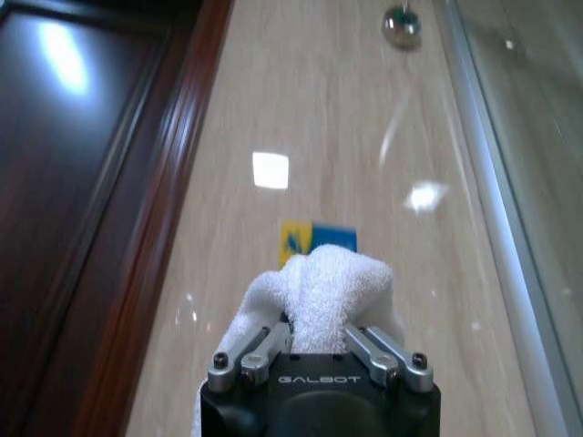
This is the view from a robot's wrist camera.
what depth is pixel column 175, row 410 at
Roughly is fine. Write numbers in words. Thirty centimetres.
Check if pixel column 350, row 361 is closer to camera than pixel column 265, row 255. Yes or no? Yes.
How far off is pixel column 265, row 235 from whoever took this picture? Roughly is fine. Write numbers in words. Thirty-eight centimetres.
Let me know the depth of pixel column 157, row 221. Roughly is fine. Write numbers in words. Thirty-six centimetres.
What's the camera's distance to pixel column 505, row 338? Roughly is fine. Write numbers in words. Thirty-four centimetres.
